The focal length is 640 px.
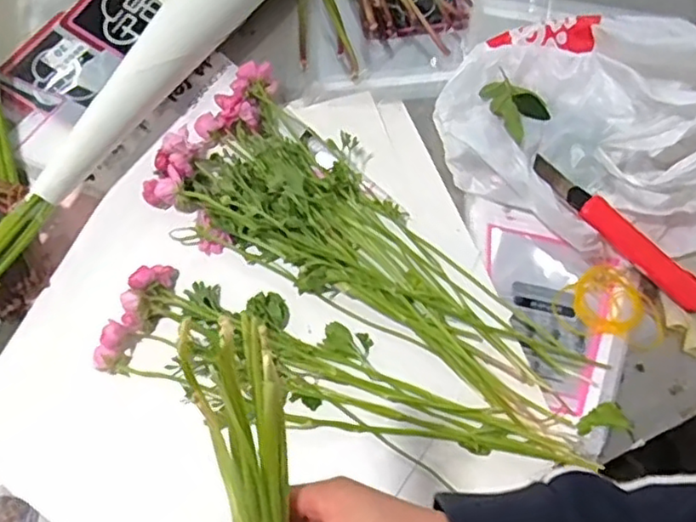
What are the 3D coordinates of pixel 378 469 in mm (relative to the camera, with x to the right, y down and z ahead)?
(27, 188, 578)

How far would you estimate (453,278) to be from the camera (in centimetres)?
62.6

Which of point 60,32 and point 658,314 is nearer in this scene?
point 658,314

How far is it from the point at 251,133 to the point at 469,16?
0.298m

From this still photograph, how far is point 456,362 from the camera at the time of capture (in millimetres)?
591

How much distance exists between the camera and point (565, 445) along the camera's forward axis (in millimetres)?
569

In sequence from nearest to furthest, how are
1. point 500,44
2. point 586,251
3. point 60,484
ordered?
point 60,484
point 586,251
point 500,44

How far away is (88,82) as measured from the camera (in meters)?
0.725

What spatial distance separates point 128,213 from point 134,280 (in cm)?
8.4

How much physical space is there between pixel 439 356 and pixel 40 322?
38.8 centimetres

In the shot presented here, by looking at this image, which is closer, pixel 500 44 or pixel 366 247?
pixel 366 247

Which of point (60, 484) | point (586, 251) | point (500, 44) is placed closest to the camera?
point (60, 484)

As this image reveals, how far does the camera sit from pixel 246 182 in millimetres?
646

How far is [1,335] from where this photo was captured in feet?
2.075

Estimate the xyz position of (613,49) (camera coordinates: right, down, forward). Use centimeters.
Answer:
(27.0, -21.4, 65.0)

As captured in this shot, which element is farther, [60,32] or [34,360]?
[60,32]

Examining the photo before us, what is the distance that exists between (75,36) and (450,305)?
1.765ft

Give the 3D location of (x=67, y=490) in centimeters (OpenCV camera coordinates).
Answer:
(-25.3, 20.7, 57.8)

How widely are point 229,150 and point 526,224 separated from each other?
31.6 cm

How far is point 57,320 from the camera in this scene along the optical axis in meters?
0.627

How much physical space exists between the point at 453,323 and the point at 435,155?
0.191 m

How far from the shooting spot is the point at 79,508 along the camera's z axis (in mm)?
571

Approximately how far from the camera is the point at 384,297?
60.0 centimetres
